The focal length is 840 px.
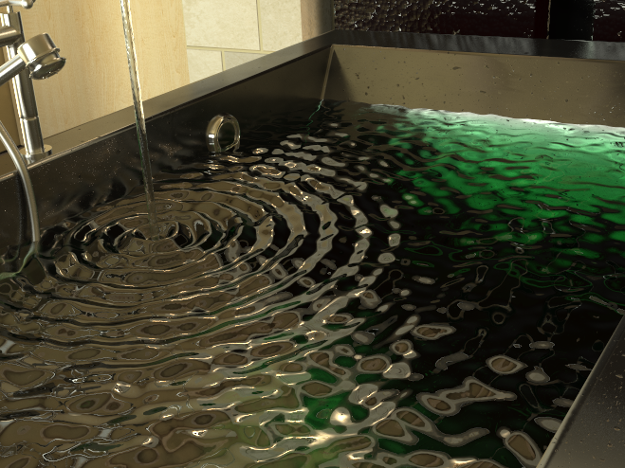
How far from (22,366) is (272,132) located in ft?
3.04

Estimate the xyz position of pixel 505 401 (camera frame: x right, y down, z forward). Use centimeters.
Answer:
(19, 17, 87)

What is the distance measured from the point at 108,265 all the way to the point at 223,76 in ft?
2.20

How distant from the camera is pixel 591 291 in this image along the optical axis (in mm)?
1062

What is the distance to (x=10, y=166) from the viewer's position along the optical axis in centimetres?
127

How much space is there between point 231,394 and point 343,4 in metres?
1.76

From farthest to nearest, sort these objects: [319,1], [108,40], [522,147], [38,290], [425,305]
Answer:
[108,40]
[319,1]
[522,147]
[38,290]
[425,305]

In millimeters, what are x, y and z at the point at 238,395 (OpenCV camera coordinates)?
(-78, 171, 889)

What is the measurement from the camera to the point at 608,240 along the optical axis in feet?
3.96

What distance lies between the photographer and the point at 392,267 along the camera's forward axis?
1.14 metres

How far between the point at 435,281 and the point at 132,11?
8.25ft

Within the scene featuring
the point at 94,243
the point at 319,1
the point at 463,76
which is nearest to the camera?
the point at 94,243

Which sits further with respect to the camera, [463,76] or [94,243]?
[463,76]

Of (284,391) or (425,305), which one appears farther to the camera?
(425,305)

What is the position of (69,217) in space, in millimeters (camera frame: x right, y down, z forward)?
(-400, -27, 1361)

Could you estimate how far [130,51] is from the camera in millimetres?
1166

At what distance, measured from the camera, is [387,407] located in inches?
33.7

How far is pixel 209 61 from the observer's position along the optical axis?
275 cm

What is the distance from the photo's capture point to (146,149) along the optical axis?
4.03 feet

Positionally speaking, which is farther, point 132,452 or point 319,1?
point 319,1

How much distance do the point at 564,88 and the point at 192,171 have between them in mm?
763

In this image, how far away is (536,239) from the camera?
122cm

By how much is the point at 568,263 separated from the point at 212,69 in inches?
72.4
